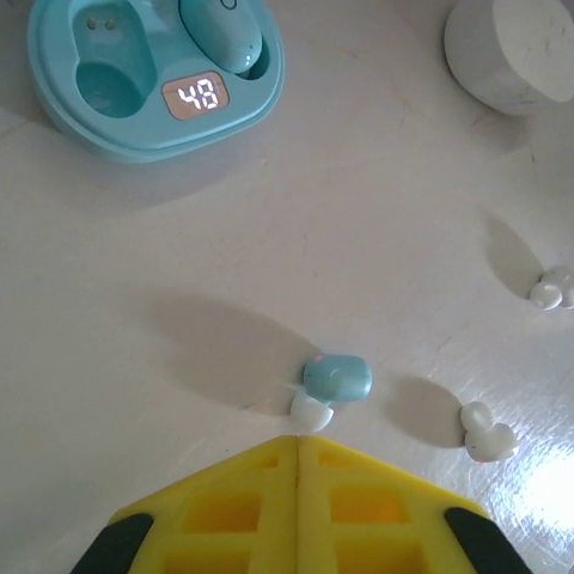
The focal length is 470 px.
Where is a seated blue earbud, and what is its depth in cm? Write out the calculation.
Position in the image: (220, 29)
Edge pixels: (191, 37), (261, 37)
Size in the image = 261 - 191 = 70 px
Real size: about 1.6 cm
Distance = focal length * real size / size in the image = 470 * 1.6 / 70 = 10.7 cm
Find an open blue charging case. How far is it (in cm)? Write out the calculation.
Position in the image: (152, 96)
Edge pixels: (34, 81), (284, 81)
Size in the image = 284 - 34 = 250 px
Real size: about 5.7 cm
Distance = focal length * real size / size in the image = 470 * 5.7 / 250 = 10.7 cm
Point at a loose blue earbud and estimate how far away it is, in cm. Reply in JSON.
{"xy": [336, 377], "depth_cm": 13.4}
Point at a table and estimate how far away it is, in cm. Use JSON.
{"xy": [62, 310], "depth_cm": 10.7}
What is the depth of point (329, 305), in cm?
14.8
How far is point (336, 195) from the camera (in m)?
0.150
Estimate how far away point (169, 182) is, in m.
0.120
